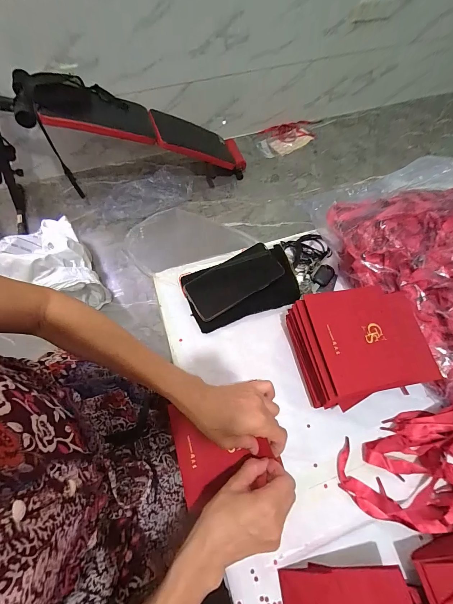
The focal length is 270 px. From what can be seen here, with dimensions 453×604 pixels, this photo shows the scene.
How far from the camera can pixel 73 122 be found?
111.6 centimetres

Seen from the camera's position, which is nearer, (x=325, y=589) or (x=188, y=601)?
(x=188, y=601)

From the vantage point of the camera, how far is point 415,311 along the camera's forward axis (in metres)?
0.431

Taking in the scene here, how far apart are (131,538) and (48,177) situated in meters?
1.869

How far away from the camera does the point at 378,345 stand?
14.87 inches

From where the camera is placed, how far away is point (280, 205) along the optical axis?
61.80 inches

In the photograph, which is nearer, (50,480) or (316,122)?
(50,480)

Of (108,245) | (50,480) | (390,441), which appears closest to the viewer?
(50,480)

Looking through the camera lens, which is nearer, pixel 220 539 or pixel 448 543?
pixel 220 539

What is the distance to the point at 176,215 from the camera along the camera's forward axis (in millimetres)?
634

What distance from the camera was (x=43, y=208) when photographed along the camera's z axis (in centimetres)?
163.4

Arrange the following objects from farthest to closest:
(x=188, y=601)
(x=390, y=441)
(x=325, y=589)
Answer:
1. (x=390, y=441)
2. (x=325, y=589)
3. (x=188, y=601)

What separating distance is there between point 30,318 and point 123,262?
118.7cm

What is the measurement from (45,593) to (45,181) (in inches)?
76.57

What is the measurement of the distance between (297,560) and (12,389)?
0.388 metres

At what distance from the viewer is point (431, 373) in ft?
1.252

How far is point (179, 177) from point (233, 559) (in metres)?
1.659

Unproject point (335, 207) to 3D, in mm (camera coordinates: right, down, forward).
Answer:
(207, -181, 516)

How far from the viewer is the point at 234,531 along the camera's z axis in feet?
0.913

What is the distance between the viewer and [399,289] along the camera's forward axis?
17.26 inches

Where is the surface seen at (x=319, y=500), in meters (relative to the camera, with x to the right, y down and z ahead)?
(0.126, 0.270, 0.367)

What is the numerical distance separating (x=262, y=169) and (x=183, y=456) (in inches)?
64.82

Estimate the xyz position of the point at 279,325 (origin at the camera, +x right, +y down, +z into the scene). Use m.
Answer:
(0.091, 0.041, 0.467)
